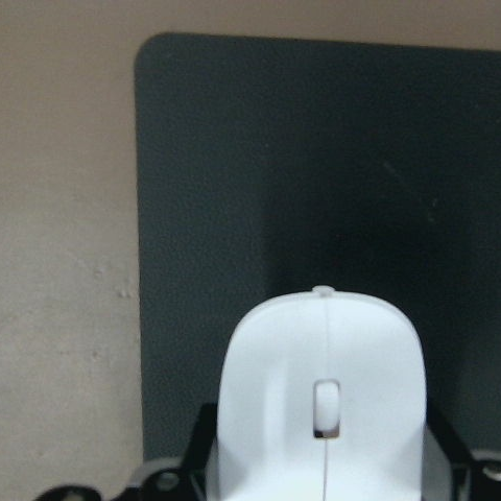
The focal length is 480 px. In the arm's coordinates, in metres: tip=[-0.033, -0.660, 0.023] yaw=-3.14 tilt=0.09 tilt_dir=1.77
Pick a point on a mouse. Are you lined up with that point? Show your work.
Mouse: at (323, 402)
Going straight down, the gripper lands at: (316, 428)
Error right in the picture ≈ 0.000 m
Error up in the picture ≈ 0.022 m
Picture right, in the arm's axes = (cos(yaw), sin(yaw)) = (cos(-3.14), sin(-3.14)) = (-1.000, -0.002)
Picture up, in the arm's axes = (-sin(yaw), cos(yaw)) = (0.002, -1.000)
Move = error right × picture right + error up × picture up = 0.000 × (-1.000, -0.002) + 0.022 × (0.002, -1.000) = (0.000, -0.022) m
New position = tip + move = (-0.033, -0.660) + (0.000, -0.022) = (-0.033, -0.682) m
Distance to move = √(0.000² + (-0.022)²) = 0.022 m
Lined up (within 0.02 m)? 0.022 ≥ 0.02, so no
